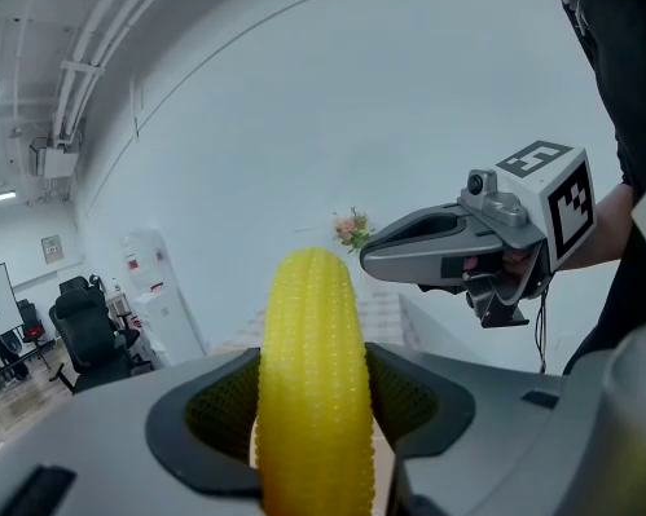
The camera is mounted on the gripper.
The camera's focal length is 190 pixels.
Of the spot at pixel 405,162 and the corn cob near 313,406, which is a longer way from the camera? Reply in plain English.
The spot at pixel 405,162 sits farther back.
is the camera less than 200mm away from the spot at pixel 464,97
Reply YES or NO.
NO.
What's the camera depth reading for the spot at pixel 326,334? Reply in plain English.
Looks like 83mm.
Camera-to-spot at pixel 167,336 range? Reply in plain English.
It's 1261mm away.
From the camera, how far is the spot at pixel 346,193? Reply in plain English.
Close to 721mm.
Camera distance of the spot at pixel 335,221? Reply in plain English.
766mm from the camera.
